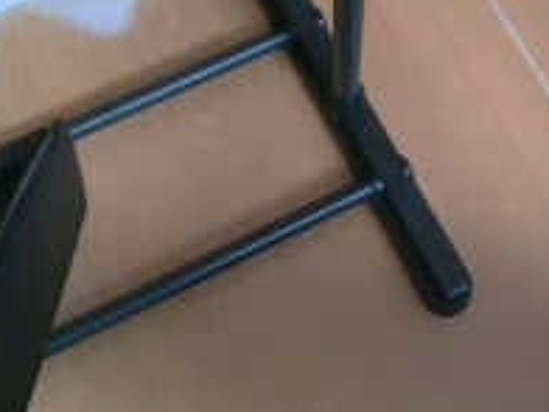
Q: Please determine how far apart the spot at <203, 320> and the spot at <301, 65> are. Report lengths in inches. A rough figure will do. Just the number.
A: 10
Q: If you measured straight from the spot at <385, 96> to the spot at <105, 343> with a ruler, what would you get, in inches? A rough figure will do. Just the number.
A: 13
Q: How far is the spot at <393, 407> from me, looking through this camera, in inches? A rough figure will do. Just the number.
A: 29
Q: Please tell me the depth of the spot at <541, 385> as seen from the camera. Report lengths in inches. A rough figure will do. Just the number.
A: 29
